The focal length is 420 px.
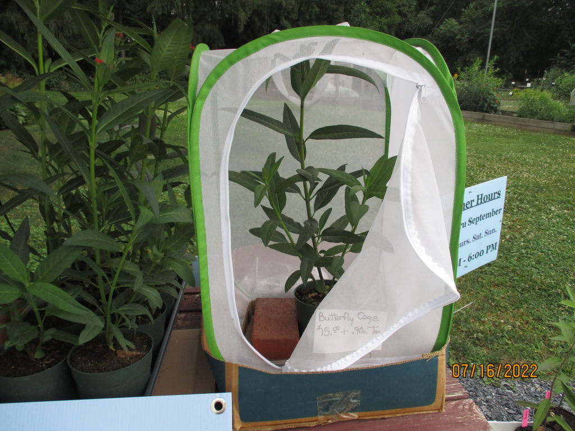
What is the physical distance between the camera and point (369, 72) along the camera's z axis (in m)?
1.24

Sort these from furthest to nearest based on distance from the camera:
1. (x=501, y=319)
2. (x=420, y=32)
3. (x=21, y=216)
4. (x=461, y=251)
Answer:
(x=420, y=32) → (x=21, y=216) → (x=501, y=319) → (x=461, y=251)

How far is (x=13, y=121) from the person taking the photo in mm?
927

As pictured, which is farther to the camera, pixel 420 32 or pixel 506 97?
pixel 420 32

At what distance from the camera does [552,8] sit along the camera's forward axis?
730 inches

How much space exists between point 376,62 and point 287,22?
15266 millimetres

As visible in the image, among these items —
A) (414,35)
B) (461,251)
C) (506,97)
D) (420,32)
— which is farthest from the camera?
(420,32)

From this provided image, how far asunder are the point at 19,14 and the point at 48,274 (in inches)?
355

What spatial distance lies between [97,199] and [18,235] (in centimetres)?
19

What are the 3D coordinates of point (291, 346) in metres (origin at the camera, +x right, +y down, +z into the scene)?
(0.01, 0.33, 1.04)

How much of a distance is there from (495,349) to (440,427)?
103cm

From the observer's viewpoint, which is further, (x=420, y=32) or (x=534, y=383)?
(x=420, y=32)

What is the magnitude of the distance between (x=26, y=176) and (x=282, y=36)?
55cm

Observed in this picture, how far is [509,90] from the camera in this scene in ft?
61.8

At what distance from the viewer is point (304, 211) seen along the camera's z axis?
57.2 inches

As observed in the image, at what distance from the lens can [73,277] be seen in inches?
37.3

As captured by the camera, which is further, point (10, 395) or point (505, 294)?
point (505, 294)

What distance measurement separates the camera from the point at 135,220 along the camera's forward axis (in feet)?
2.79

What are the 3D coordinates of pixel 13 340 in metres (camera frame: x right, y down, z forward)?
(-0.53, 0.24, 0.80)

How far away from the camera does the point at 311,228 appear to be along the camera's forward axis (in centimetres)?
104

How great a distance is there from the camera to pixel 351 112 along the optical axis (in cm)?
133

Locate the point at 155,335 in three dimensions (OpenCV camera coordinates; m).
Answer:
(-0.35, 0.32, 1.09)

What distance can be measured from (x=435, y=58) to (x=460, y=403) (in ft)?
2.67
